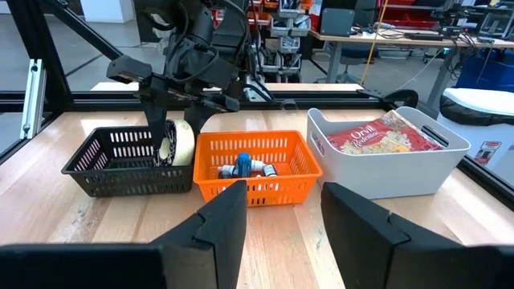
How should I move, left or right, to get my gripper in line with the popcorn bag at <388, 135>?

right

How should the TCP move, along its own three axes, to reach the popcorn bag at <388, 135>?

0.19 m to the right; 0.07 m down; 0.28 m forward

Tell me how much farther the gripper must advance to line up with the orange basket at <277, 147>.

0.28 m

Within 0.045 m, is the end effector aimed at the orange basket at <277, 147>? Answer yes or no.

no

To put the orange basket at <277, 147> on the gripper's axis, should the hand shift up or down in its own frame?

down

